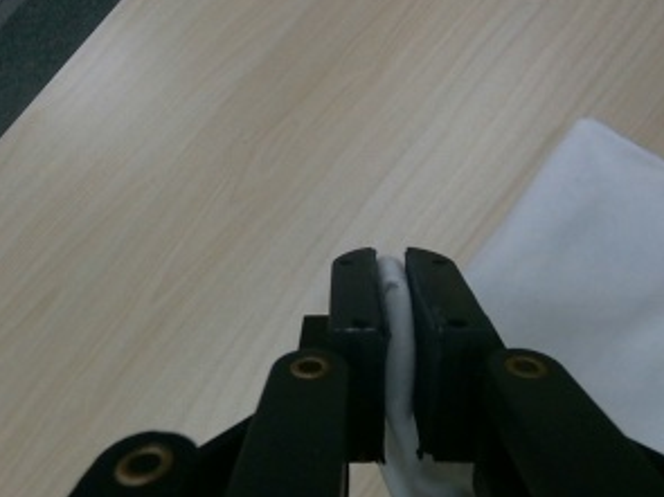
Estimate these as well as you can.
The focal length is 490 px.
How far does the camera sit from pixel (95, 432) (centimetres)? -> Approximately 27.9 centimetres
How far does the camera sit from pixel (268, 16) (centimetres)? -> Approximately 31.7 centimetres
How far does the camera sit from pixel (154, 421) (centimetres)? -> Approximately 27.2 centimetres
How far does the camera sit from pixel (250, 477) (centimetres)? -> Approximately 5.2 centimetres
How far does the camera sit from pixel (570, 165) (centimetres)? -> Approximately 25.3 centimetres
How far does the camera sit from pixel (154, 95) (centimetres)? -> Approximately 32.2 centimetres
